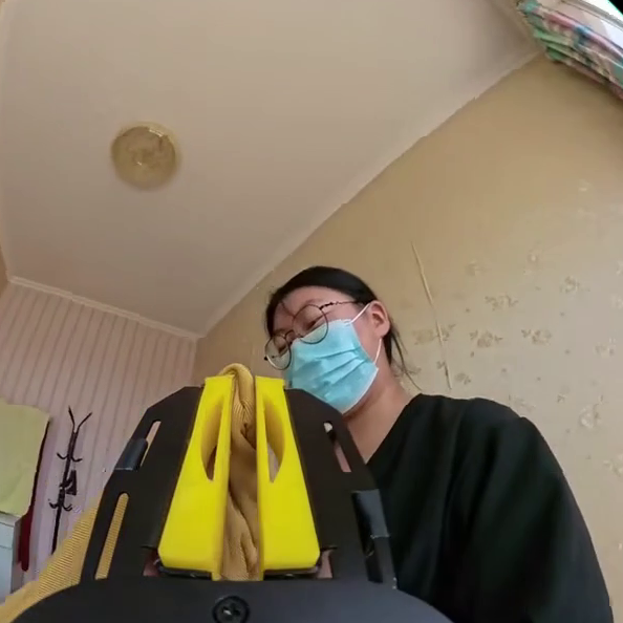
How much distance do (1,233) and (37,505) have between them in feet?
9.215

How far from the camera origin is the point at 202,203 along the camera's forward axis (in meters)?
2.283

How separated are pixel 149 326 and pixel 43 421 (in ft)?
5.733

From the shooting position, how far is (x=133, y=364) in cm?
292.9

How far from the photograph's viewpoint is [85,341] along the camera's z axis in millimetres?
2667

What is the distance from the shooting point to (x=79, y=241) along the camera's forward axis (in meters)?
2.296

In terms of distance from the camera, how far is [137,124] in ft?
5.533

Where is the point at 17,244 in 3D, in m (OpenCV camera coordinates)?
(-2.952, -0.930, 2.076)

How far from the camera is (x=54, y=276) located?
2512mm

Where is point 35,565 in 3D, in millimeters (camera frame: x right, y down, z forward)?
(-2284, 2060, 1069)

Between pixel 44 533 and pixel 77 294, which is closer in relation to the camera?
pixel 44 533

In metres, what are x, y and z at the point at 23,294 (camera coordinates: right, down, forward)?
(-3.251, -0.423, 2.372)

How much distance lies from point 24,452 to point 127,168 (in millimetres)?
2591

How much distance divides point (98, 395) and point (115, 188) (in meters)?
2.110

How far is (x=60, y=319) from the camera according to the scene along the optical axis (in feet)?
8.437

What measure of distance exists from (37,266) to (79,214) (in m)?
1.031

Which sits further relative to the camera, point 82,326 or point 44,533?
point 82,326

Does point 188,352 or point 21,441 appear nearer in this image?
point 21,441

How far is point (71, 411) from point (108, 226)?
1.914 metres

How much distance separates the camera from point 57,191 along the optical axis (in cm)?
185.8

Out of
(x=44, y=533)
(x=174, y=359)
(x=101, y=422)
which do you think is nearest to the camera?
(x=44, y=533)

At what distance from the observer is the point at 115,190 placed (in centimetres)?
202.4

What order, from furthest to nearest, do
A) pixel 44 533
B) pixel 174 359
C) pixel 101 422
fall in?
pixel 174 359 > pixel 101 422 > pixel 44 533
